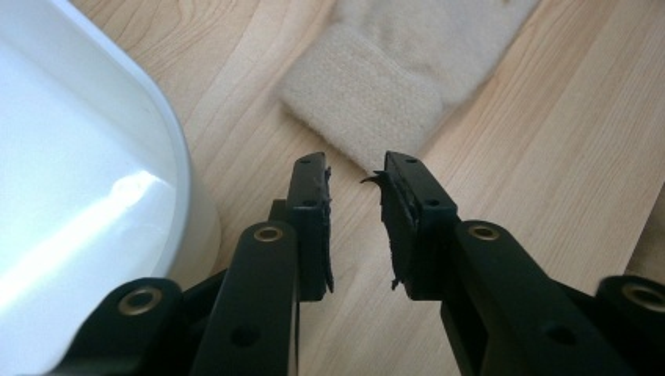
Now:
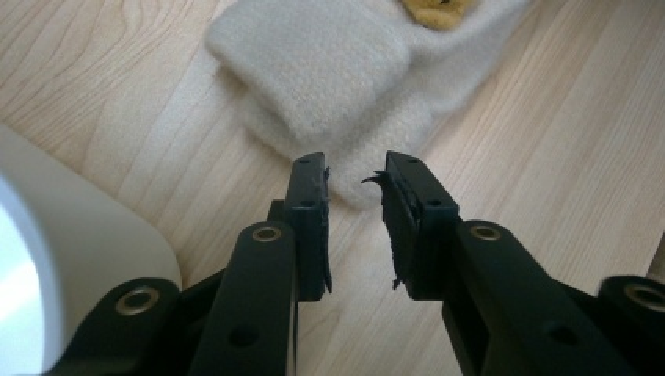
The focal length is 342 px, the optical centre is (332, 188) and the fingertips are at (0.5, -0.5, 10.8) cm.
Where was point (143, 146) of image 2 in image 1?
[190, 117]
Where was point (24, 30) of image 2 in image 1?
[96, 16]
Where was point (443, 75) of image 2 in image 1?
[452, 71]
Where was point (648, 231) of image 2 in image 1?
[632, 218]
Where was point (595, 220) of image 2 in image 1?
[584, 205]
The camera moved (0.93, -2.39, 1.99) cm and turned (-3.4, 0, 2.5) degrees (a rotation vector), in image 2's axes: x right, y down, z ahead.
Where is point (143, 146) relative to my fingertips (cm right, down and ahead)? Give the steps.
Match in image 1: (190, 117)
Lens distortion: small
Corrected for the turn = (190, 117) rotated by (3.4, 0, -2.5) degrees = (185, 102)
Disparity in y = 102 - 146 = -44 px
Pixels from centre = 102 - 188 = -86 px
Depth = (focal length * move down - pixels from centre * move ahead) / disparity = (342 * (-2.39) - (-86) * 1.99) / (-44) = (-817.38 - (-171.14)) / (-44) = -646.24 / (-44) = 14.7 cm
Right of the camera = (x - centre x) * depth / focal length = (143 - 332) * 14.7 / 342 = -8.1 cm
Down from the camera = (y - centre y) * depth / focal length = (146 - 188) * 14.7 / 342 = -1.8 cm
Offset = (right, down, depth) - fingertips = (-8.1, -1.8, 14.7) - (0.5, -0.5, 10.8) = (-8.6, -1.3, 3.9) cm
Would closing now pinch that exact spot? no
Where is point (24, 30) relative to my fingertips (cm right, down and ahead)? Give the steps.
Match in image 1: (96, 16)
Lens distortion: small
Corrected for the turn = (96, 16) rotated by (3.4, 0, -2.5) degrees = (81, 1)
Disparity in x = 81 - 24 = 57 px
Pixels from centre = 81 - 332 = -251 px
Depth = (focal length * move right - pixels from centre * move ahead) / disparity = (342 * 0.93 - (-251) * 1.99) / 57 = (318.06 - (-499.49)) / 57 = 817.55 / 57 = 14.3 cm
Right of the camera: about -13.0 cm
Down from the camera: about -6.7 cm
Offset = (right, down, depth) - fingertips = (-13.0, -6.7, 14.3) - (0.5, -0.5, 10.8) = (-13.5, -6.2, 3.5) cm
Would closing now pinch that exact spot? no
